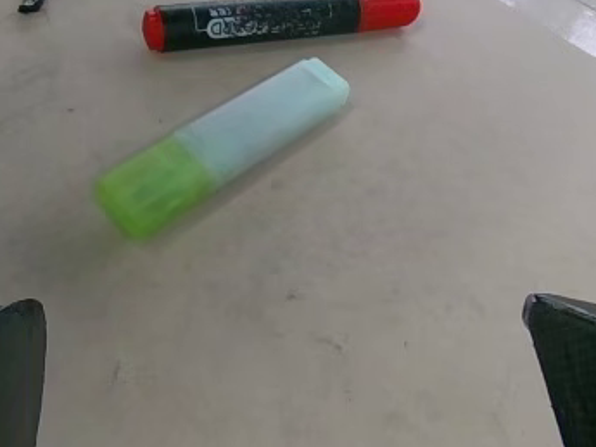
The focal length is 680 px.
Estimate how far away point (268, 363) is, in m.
0.205
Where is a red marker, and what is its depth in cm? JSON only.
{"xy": [187, 26], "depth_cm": 25.7}
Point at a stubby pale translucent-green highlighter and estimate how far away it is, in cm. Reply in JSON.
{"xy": [175, 173], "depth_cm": 23.2}
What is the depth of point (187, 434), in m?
0.193
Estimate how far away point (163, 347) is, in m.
0.206
